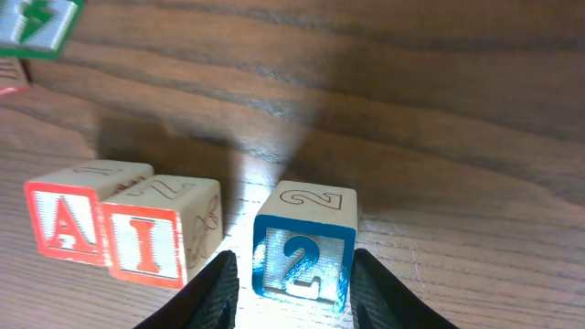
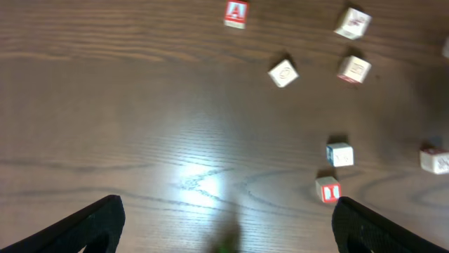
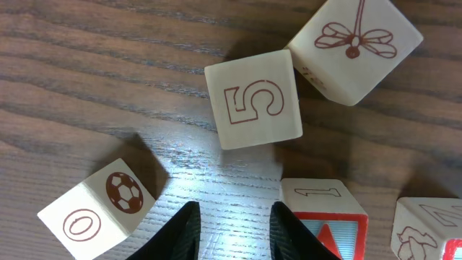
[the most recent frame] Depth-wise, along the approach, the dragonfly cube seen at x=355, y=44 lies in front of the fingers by 0.7 cm.
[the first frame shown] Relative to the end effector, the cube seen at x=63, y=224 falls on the left.
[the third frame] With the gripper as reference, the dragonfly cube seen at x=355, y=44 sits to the right.
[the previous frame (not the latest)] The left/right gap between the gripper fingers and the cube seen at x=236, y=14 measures 1.5 cm right.
